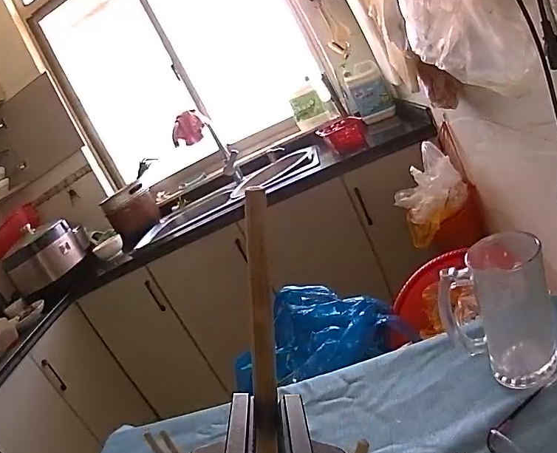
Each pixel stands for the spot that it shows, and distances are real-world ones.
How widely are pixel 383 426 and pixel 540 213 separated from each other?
0.537 meters

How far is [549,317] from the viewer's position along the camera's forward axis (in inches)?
15.61

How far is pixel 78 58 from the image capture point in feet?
6.364

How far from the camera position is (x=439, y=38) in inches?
22.04

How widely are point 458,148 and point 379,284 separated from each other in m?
0.560

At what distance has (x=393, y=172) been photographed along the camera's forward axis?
1.397 meters

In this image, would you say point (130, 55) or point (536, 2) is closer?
point (536, 2)

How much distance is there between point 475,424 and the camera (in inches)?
15.72

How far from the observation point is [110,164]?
207.7 centimetres

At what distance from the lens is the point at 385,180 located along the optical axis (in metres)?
1.407

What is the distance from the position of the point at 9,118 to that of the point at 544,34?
7.261ft

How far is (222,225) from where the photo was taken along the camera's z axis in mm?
1491

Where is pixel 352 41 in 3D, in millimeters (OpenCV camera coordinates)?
(287, -728, 1652)

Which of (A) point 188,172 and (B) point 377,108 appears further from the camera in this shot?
(A) point 188,172

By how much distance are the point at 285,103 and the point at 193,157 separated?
494mm

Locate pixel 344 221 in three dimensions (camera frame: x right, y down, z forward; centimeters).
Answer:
(21.3, -1.8, 145.7)

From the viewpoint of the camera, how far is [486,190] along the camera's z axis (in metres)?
1.055

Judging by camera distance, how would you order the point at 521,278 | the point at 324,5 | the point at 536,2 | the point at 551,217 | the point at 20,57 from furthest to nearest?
the point at 20,57 > the point at 324,5 > the point at 551,217 > the point at 536,2 > the point at 521,278

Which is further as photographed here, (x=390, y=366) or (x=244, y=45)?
(x=244, y=45)

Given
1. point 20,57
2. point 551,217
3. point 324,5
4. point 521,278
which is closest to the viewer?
point 521,278

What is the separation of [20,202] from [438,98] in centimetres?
199.2

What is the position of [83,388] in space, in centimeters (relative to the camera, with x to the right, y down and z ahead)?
(-69.9, 56.3, 143.7)

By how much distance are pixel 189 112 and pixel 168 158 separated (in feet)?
1.322
